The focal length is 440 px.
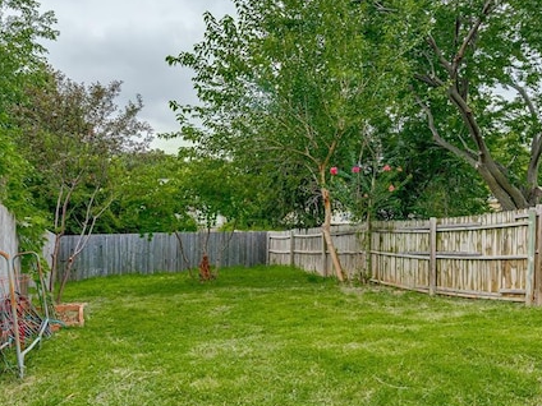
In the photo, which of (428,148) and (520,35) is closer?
(520,35)

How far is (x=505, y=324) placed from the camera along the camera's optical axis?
4.11 metres

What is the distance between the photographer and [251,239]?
13514mm

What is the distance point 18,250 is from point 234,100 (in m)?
4.17

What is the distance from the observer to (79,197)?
8594 millimetres

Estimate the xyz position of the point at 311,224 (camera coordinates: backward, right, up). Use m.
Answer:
(-12.59, 1.13, -0.59)

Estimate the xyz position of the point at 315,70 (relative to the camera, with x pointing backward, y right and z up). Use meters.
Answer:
(-7.04, 0.70, 2.10)

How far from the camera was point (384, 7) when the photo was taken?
840cm

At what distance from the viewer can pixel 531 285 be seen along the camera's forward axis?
523 cm

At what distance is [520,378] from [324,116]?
5296mm

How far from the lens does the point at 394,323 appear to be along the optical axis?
4.56 meters

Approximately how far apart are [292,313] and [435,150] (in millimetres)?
6610

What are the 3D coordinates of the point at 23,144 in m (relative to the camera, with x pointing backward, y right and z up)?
(-9.10, -5.11, 1.20)

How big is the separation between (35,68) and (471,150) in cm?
870

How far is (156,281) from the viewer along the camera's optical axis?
377 inches

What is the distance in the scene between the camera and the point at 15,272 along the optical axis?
15.3 feet

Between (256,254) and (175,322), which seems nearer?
(175,322)

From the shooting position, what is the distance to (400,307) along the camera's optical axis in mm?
5744

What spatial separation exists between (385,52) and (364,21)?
123cm

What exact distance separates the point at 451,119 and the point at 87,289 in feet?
27.2

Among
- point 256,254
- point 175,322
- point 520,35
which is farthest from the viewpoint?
point 256,254

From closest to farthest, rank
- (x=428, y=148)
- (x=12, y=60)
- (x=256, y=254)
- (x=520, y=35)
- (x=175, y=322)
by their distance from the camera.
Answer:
(x=175, y=322)
(x=12, y=60)
(x=520, y=35)
(x=428, y=148)
(x=256, y=254)

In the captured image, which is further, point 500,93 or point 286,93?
point 500,93
